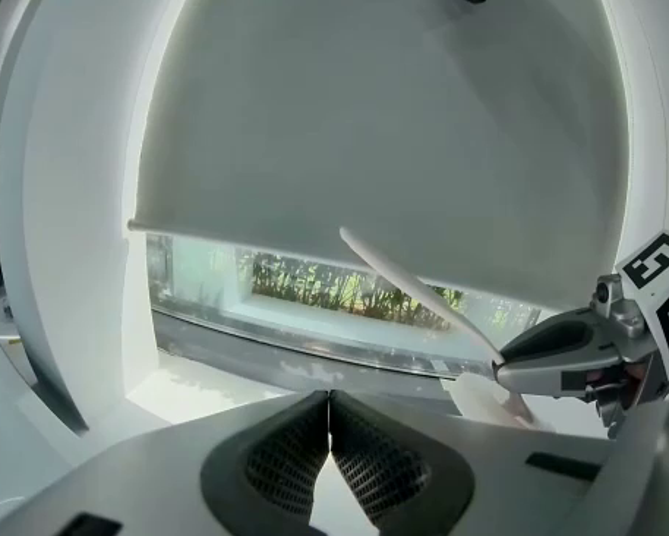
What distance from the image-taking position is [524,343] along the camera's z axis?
158 mm

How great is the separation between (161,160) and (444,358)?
725 millimetres

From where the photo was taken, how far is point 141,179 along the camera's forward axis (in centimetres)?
25.7

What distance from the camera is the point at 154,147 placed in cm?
24.6

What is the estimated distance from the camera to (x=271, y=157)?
235 mm

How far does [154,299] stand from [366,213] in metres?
0.665

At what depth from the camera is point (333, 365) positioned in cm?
44.8

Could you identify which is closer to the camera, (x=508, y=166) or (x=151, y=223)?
(x=508, y=166)

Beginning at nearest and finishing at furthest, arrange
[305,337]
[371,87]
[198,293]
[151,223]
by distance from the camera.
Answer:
[371,87], [151,223], [305,337], [198,293]

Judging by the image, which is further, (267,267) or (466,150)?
(267,267)

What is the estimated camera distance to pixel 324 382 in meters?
0.397

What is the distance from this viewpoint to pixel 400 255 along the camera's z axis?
23.6 cm

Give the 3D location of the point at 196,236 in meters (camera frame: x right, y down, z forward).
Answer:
(-0.177, -0.043, 0.258)

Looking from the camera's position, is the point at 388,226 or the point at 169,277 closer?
the point at 388,226

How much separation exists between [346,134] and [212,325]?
0.510m

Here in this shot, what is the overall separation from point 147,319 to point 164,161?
294 millimetres

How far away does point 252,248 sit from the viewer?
0.826ft

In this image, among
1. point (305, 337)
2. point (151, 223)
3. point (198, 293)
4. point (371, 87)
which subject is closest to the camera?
point (371, 87)

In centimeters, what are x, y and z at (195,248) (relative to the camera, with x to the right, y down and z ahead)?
(-42.8, -6.6, 61.6)

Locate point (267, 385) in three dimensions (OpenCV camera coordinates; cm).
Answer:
(-14.0, 24.4, 41.0)

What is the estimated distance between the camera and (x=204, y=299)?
0.638 m

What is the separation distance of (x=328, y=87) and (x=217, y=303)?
2.106 feet

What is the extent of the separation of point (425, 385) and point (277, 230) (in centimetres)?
43.4
